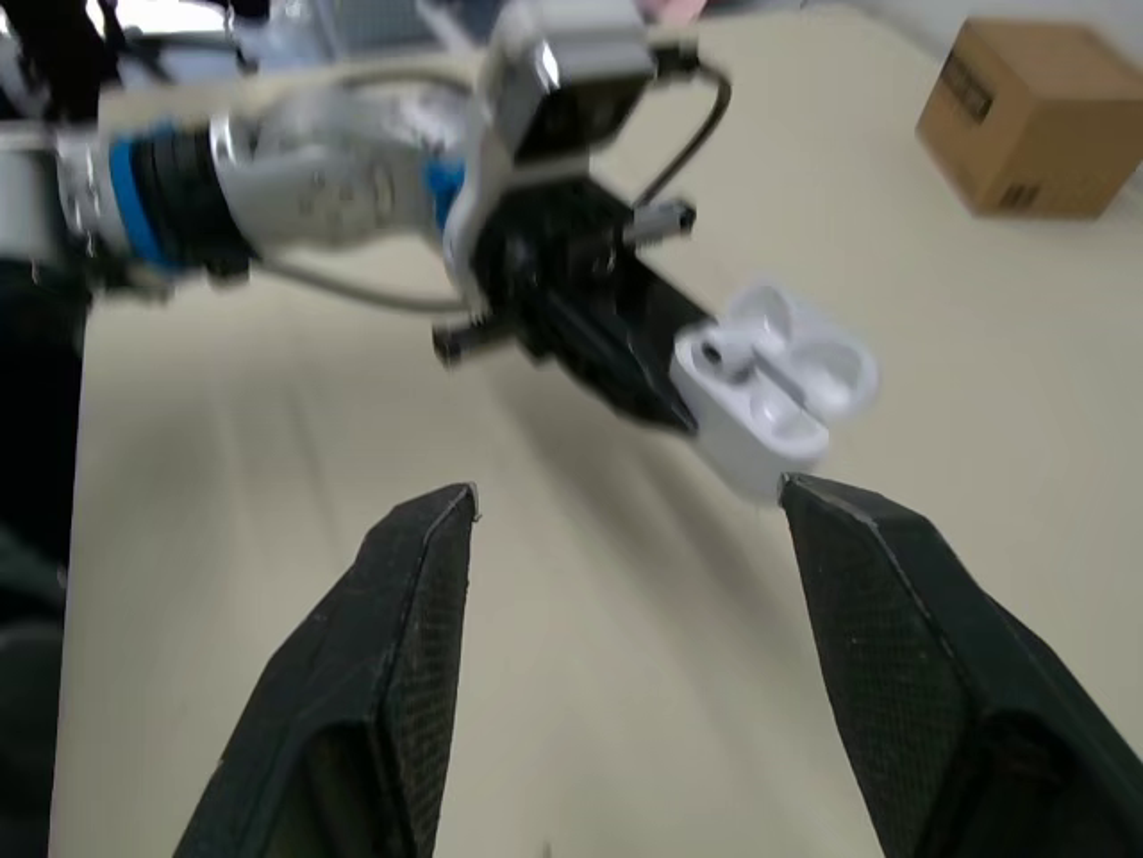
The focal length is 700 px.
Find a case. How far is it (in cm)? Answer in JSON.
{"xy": [777, 385], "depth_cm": 20.6}
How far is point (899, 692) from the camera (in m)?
0.068
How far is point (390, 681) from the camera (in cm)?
6.1
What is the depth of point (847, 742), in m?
0.083
